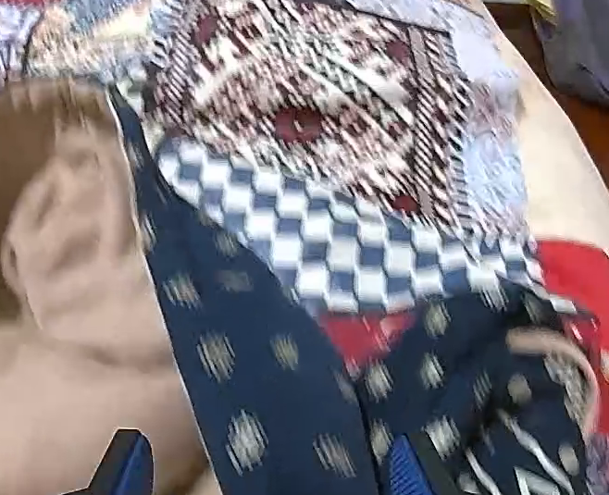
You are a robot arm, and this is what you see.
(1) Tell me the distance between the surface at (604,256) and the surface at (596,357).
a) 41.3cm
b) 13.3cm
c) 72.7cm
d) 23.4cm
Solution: b)
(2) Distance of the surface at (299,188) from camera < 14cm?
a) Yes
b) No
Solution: b)
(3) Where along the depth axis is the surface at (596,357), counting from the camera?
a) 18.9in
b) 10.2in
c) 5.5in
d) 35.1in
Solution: b)
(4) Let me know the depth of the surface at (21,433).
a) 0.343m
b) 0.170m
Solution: b)
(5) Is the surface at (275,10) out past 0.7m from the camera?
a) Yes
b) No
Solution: b)
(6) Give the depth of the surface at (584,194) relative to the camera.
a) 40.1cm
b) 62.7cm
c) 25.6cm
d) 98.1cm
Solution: a)
